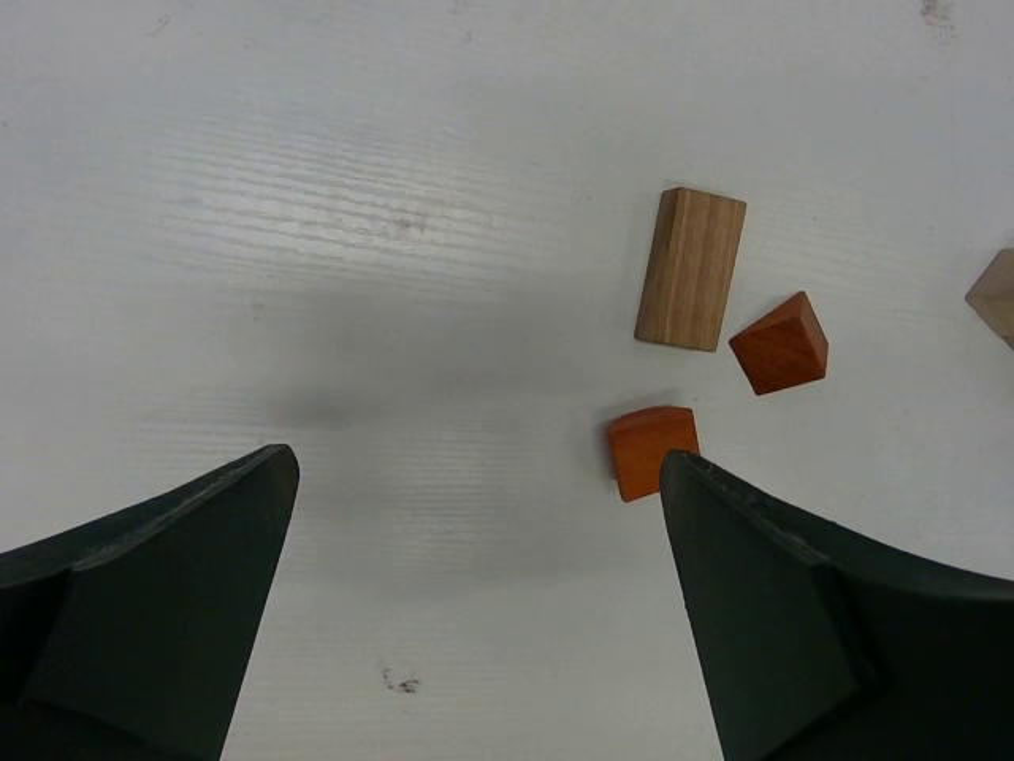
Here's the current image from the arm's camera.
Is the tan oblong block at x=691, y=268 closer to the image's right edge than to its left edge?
Yes.

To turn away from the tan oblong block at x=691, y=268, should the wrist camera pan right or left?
Left.

